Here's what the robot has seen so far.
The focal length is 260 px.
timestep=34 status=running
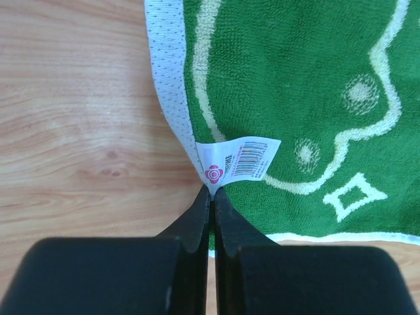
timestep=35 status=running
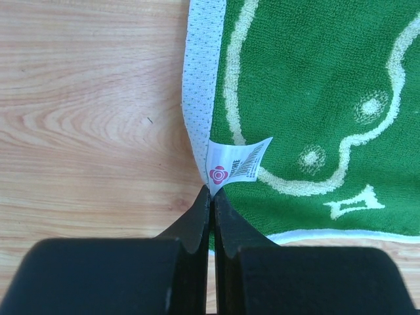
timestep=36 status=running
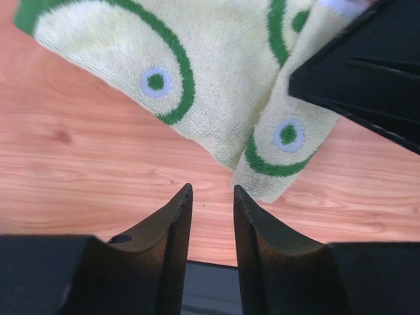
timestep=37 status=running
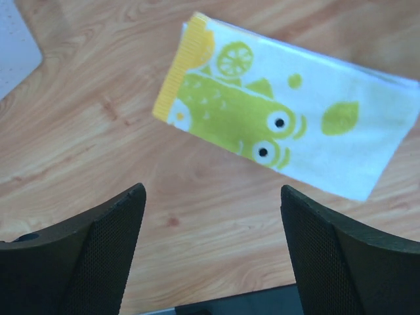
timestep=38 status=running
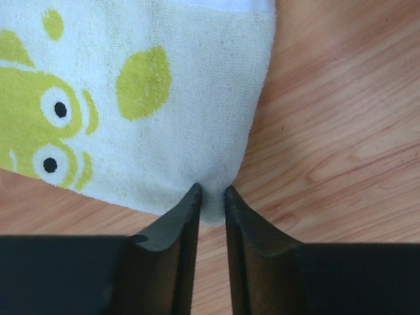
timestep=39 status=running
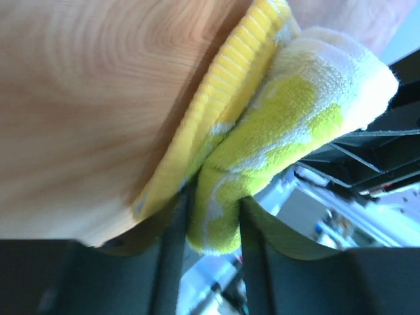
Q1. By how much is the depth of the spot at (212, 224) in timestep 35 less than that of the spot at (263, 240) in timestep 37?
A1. 21.4 centimeters.

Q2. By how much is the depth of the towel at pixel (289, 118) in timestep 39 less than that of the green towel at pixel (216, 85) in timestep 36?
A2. 4.2 centimeters.

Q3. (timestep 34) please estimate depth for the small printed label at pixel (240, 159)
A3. Around 13.9 centimeters.

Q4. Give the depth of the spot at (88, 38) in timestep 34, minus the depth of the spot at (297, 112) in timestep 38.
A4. -2.1 centimeters.

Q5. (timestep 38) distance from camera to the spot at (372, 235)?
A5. Around 14.0 centimeters.

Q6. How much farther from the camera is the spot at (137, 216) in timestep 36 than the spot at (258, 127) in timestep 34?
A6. 9.0 centimeters.

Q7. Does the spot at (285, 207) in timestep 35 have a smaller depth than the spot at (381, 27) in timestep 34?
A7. No.

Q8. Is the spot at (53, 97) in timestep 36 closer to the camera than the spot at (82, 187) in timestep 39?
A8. No.

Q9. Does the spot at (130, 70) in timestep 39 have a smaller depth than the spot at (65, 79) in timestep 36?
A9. Yes.

